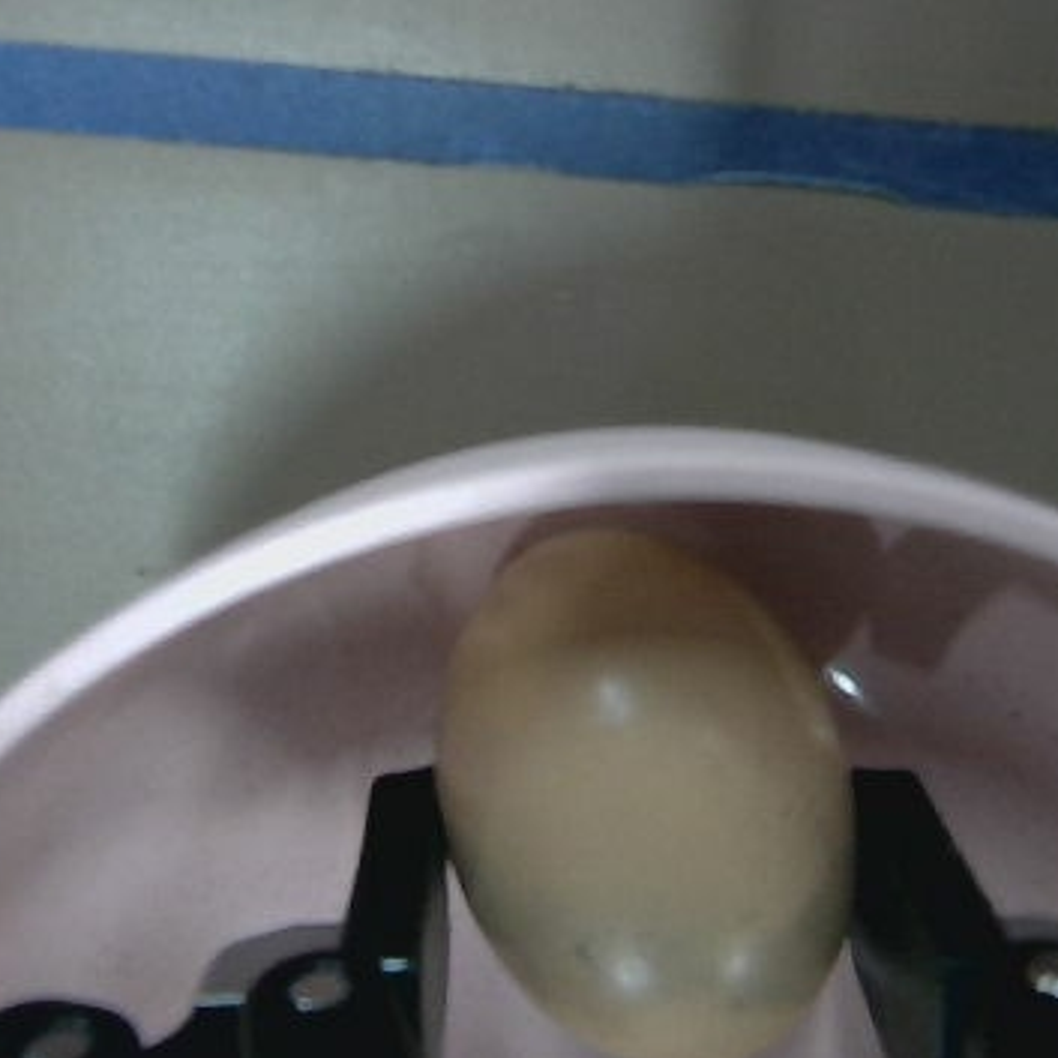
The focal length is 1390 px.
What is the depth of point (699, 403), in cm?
16.7
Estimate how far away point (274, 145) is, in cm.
16.0
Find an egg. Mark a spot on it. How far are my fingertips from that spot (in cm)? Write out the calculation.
Where the fingertips would meet: at (642, 859), depth ≈ 16.0 cm
Egg: at (636, 768), depth ≈ 13.3 cm
Ahead = object depth - fingertip depth = 13.3 - 16.0 = -2.7 cm
Right of the fingertips ≈ -0.3 cm
Down from the fingertips ≈ -1.9 cm
Distance = √(ahead² + right² + down²) = √((-2.7)² + (-0.3)² + (-1.9)²) = 3.3 cm
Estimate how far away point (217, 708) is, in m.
0.15
